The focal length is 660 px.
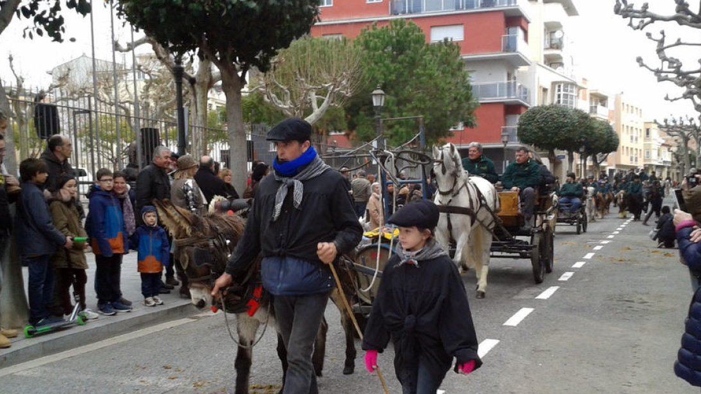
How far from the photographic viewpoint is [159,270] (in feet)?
29.5

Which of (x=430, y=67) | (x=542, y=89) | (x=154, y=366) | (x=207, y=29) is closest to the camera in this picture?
(x=154, y=366)

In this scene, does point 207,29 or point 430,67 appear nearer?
point 207,29

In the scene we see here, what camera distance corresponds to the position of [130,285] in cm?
1044

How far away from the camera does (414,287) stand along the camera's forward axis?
12.1ft

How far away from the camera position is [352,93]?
101 ft

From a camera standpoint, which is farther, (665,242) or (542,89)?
(542,89)

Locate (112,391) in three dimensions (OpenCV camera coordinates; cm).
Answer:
(-196, 161, 549)

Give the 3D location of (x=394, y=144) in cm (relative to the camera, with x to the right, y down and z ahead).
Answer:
(230, -274, 3443)

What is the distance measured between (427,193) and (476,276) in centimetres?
183

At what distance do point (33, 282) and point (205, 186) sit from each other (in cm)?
344

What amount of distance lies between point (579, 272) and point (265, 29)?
6997 millimetres

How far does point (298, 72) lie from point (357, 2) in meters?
21.9

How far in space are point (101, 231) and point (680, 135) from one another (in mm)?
53016

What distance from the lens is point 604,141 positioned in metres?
49.4

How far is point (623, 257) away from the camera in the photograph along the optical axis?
14.3m

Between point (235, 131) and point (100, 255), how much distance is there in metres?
5.02

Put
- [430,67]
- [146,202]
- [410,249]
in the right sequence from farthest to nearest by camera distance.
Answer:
[430,67], [146,202], [410,249]

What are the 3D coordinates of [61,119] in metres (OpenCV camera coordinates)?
(-5.13, -1.37, 11.82)

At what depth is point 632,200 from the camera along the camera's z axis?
27.4 m

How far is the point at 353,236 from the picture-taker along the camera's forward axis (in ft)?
13.6

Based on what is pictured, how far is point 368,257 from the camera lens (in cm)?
679

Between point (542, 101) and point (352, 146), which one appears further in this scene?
point (542, 101)
